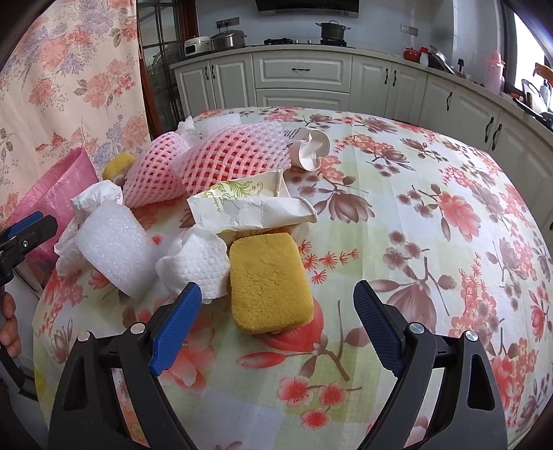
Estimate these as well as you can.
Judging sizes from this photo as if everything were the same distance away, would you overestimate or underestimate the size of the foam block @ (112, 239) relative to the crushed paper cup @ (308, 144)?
Overestimate
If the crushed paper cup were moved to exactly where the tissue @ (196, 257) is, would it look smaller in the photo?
No
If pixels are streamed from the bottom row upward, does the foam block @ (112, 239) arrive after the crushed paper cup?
No
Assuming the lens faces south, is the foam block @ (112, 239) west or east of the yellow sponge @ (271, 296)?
East
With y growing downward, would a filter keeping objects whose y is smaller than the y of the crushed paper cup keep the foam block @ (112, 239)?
No
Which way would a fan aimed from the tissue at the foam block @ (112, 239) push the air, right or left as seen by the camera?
Left
